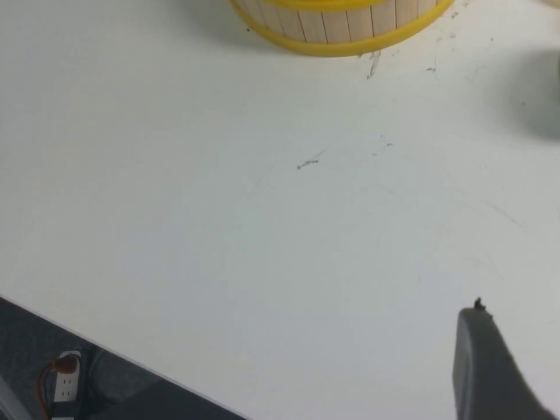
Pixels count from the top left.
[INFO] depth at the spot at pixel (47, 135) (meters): 0.48
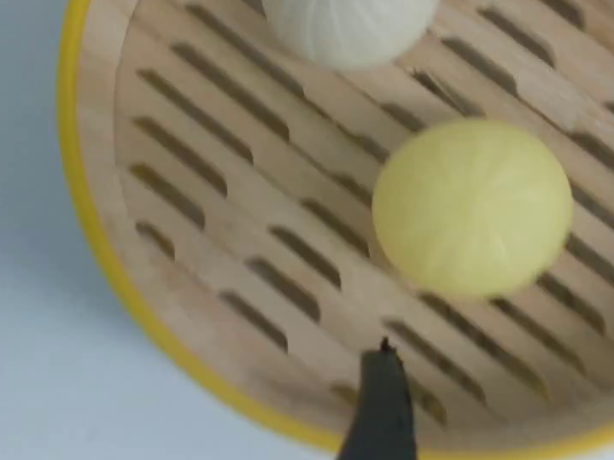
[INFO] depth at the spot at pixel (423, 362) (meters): 0.25
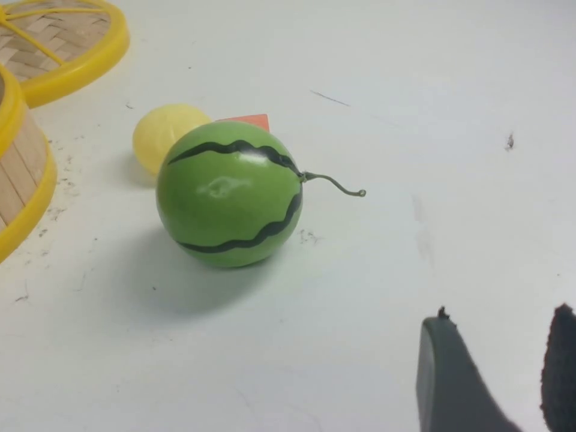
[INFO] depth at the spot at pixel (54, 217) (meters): 0.35
